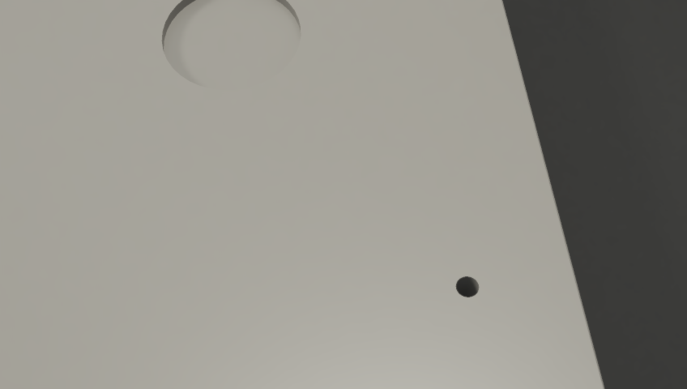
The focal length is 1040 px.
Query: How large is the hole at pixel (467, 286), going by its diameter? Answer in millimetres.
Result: 6 millimeters
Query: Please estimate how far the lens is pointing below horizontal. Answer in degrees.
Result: 59°
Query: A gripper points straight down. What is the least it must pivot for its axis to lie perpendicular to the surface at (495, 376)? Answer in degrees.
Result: 0°
